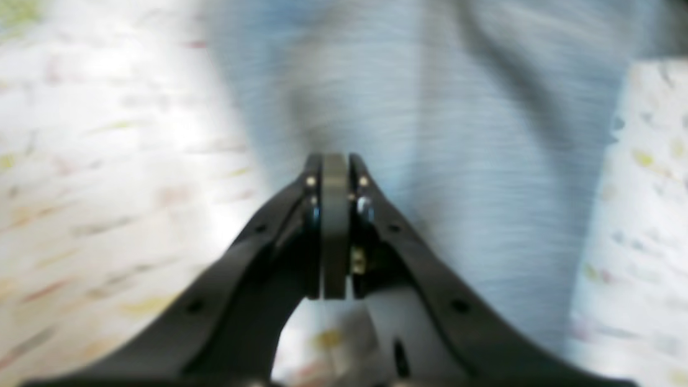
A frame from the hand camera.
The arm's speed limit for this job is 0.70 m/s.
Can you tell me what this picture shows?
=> It shows a blurry close-up of a dark gripper over a light blue, fabric-like item on a pale, speckled surface.
For this image, is the camera closer to the spot at <325, 181> or not, when compared with the spot at <248, 5>? (yes/no)
=> Yes.
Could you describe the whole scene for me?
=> A dark gripper reaches in from the bottom of the view toward a light blue, fabric-like item with soft creases. Beneath it is a whitish surface with scattered yellow, orange and darker marks. Much of the view is blurred, so fine details are hard to make out.
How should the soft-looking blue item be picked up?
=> Pinch a raised fold gently and lift slowly so it doesn't snag or slip.
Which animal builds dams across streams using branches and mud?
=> Beavers build dams from branches and mud.
How far does the camera sit from the point at <436, 93>? No need to be exact.
=> Looking through the camera, the point at <436, 93> is about 20cm away.
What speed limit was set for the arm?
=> The arm's speed limit is 0.70 m/s.
